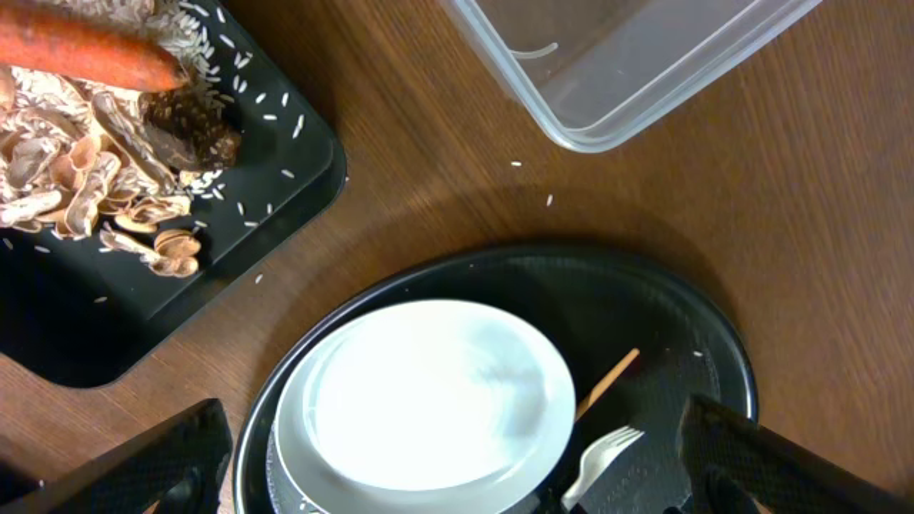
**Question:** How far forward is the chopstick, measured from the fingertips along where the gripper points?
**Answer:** 18.3 centimeters.

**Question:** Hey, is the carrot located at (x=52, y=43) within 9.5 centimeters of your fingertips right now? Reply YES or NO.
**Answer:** NO.

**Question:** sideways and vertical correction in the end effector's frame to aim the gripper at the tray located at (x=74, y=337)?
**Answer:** Left 20.6 centimeters, down 7.5 centimeters.

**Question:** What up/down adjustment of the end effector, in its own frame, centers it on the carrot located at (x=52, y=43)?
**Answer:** Up 6.9 centimeters.

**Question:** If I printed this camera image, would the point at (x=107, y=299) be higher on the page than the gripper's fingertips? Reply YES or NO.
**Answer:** YES.

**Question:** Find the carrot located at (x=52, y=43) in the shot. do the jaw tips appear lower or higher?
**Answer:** Lower.

